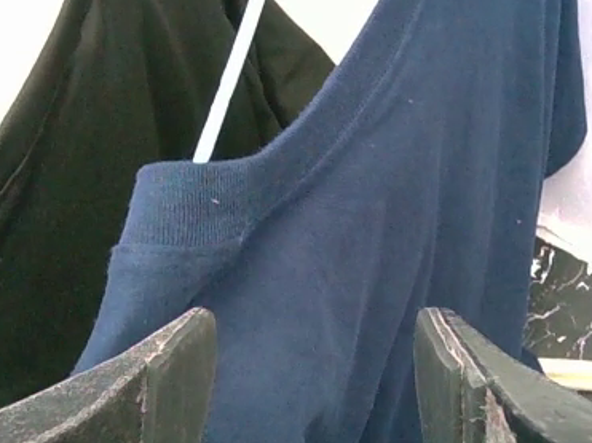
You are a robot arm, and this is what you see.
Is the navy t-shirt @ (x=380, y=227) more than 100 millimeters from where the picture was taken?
Yep

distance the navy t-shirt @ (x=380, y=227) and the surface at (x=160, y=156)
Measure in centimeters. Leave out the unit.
17

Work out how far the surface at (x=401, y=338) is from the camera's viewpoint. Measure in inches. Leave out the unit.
13

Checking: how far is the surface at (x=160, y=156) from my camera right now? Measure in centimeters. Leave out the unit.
38

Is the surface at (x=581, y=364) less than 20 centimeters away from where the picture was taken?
Nope

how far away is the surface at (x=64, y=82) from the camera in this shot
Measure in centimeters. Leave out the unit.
29

